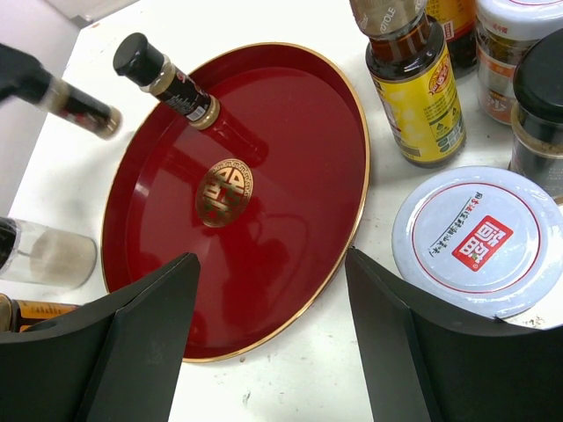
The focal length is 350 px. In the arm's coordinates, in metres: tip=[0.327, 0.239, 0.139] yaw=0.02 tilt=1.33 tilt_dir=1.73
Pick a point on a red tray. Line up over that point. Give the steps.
Red tray: at (268, 258)
Spot straight below the gripper: (359, 298)
Gap right in the picture ≈ -0.072 m
Gap up in the picture ≈ 0.039 m
Picture right, in the arm's axes = (cos(yaw), sin(yaw)) = (cos(0.02), sin(0.02)) = (1.000, 0.020)
Picture up, in the arm's axes = (-sin(yaw), cos(yaw)) = (-0.020, 1.000)
Move = gap right × picture right + gap up × picture up = -0.072 × (1.000, 0.020) + 0.039 × (-0.020, 1.000) = (-0.073, 0.038) m
New position = tip + move = (0.327, 0.239) + (-0.073, 0.038) = (0.254, 0.277) m
Distance to move = √((-0.073)² + 0.038²) = 0.082 m
Lined up before the move (within 0.02 m)? 0.082 ≥ 0.02, so no
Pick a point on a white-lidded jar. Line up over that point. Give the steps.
White-lidded jar: at (478, 230)
Spot straight below the gripper: (359, 298)
Gap right in the picture ≈ 0.080 m
Gap up in the picture ≈ 0.004 m
Picture right, in the arm's axes = (cos(yaw), sin(yaw)) = (cos(0.02), sin(0.02)) = (1.000, 0.020)
Picture up, in the arm's axes = (-sin(yaw), cos(yaw)) = (-0.020, 1.000)
Move = gap right × picture right + gap up × picture up = 0.080 × (1.000, 0.020) + 0.004 × (-0.020, 1.000) = (0.080, 0.006) m
New position = tip + move = (0.327, 0.239) + (0.080, 0.006) = (0.407, 0.245) m
Distance to move = √(0.080² + 0.006²) = 0.080 m
Lined up before the move (within 0.02 m)? 0.080 ≥ 0.02, so no
